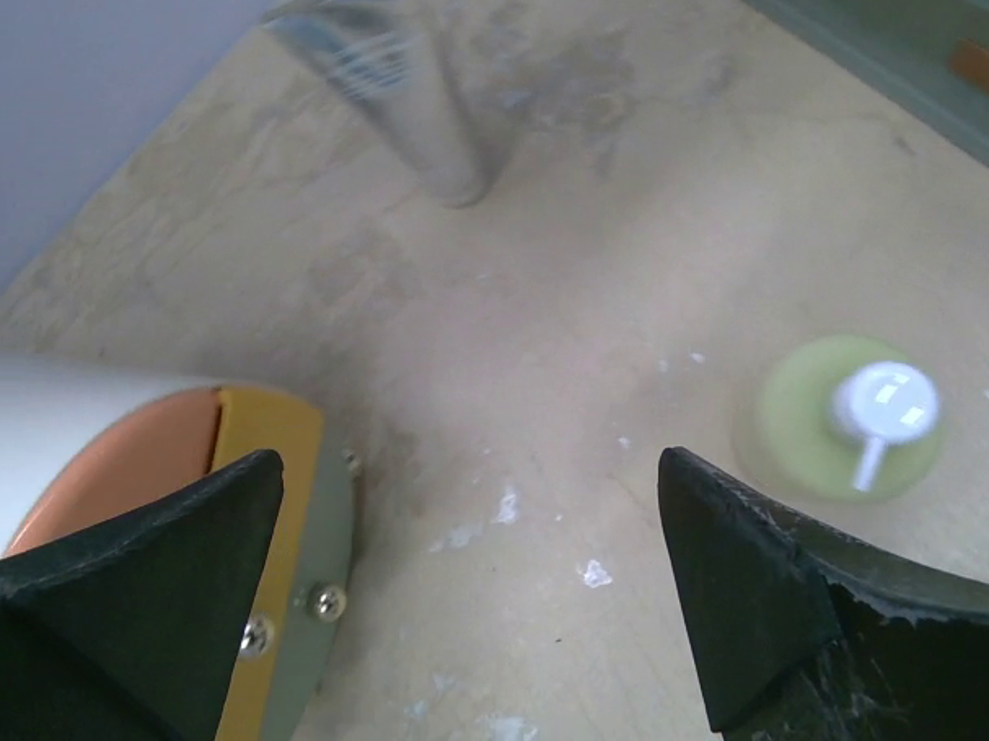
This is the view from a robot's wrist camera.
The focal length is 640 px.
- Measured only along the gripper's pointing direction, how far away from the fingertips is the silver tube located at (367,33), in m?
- Approx. 0.240 m.
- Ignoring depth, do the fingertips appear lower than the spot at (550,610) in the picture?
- No.
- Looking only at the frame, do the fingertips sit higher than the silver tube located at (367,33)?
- No.
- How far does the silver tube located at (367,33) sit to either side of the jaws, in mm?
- Just about 56 mm left.
